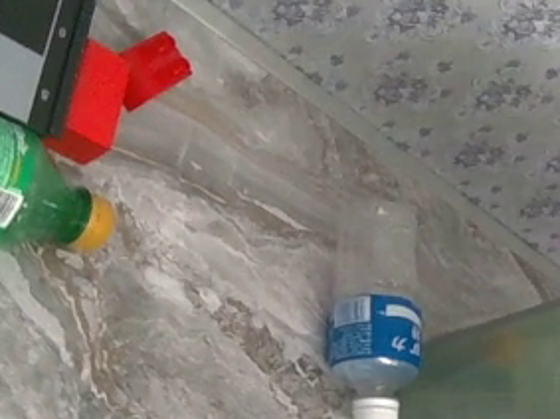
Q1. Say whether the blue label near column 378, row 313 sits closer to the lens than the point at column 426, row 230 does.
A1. yep

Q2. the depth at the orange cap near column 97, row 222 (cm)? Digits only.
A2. 41.5

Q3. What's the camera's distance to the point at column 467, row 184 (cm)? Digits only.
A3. 76.2

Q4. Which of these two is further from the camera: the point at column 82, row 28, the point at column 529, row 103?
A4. point at column 529, row 103

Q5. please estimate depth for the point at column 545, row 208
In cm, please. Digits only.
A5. 77.9

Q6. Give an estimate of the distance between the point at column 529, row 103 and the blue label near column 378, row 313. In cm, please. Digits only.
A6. 25.4

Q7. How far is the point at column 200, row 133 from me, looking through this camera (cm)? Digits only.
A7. 53.1

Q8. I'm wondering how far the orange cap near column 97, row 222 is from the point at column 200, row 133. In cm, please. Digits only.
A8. 13.6

